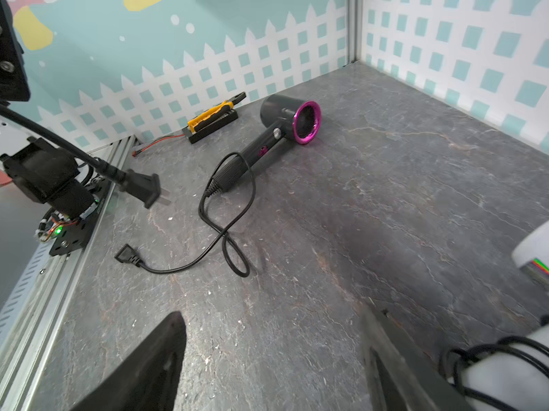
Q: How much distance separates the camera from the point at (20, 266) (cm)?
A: 42
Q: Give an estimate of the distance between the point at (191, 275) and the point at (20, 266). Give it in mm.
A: 373
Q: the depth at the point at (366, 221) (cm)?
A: 32
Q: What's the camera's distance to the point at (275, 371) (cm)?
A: 23
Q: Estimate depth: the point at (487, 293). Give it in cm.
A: 23
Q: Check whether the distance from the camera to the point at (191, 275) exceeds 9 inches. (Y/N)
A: Y
